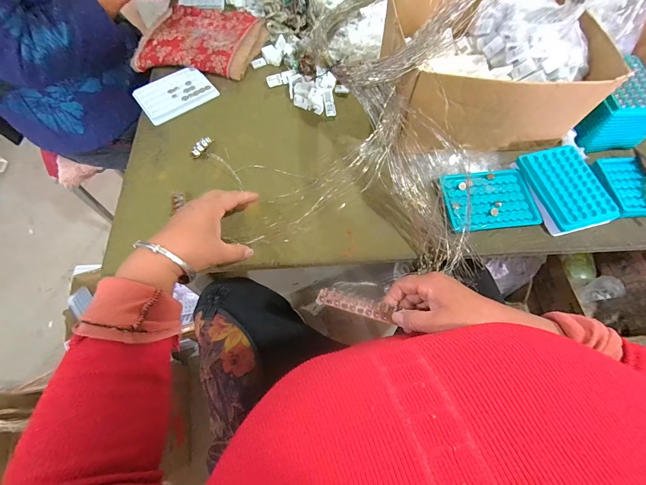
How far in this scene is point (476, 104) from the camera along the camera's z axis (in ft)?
1.352

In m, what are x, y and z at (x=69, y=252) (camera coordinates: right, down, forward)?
(-1.064, 0.042, 1.283)

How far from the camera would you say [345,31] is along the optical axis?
2.016 feet

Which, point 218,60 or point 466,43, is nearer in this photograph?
point 466,43

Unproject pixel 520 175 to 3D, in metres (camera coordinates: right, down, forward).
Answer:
(0.304, -0.104, 0.476)

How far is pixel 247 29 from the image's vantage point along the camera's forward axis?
0.611m

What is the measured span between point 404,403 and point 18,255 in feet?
5.441

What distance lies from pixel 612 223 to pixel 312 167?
1.507 feet

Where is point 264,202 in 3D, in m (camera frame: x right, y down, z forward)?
(-0.087, -0.060, 0.459)

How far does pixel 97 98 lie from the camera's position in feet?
2.206

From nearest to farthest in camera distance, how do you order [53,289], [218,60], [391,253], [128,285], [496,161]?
[128,285] < [391,253] < [496,161] < [218,60] < [53,289]

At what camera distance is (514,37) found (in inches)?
16.18

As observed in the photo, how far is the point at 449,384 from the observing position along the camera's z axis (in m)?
0.203

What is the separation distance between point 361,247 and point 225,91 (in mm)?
398

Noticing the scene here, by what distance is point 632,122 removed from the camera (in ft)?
1.545

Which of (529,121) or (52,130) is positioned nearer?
(529,121)

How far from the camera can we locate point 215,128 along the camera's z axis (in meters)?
0.531

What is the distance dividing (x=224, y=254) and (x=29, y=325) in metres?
1.283

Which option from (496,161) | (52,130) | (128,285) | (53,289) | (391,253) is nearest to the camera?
(128,285)

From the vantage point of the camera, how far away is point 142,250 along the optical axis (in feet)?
1.042

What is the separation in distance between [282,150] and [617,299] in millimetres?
1234

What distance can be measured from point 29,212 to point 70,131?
1000 millimetres
